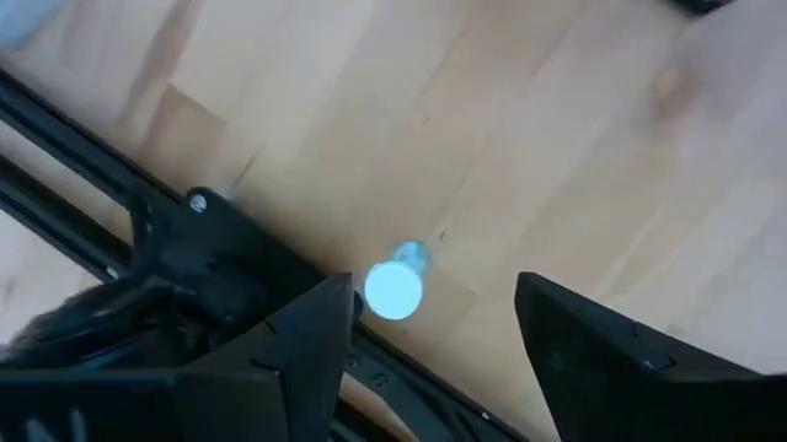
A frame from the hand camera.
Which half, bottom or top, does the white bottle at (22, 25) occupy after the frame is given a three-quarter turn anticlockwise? top
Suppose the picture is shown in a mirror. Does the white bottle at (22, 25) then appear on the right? yes
